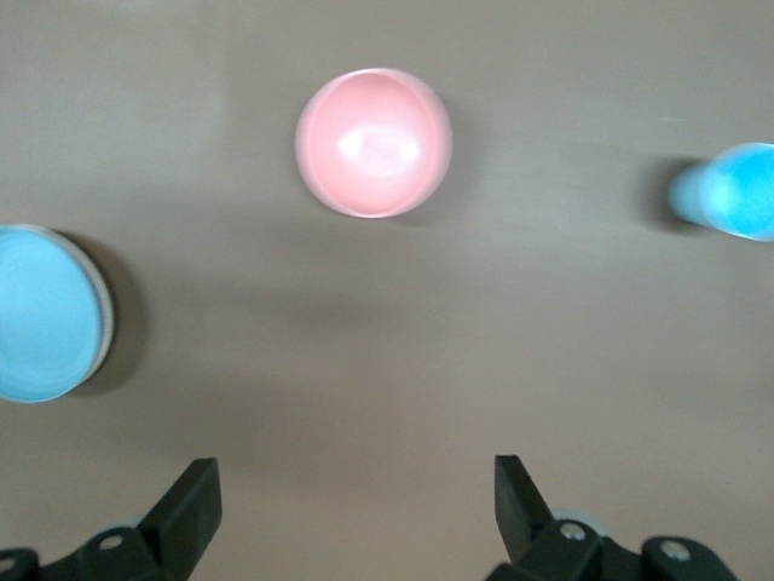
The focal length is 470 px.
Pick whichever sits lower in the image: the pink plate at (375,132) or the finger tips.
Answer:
In the image, the finger tips appear lower than the pink plate at (375,132).
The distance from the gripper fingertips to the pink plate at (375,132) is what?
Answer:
I estimate 389 mm.
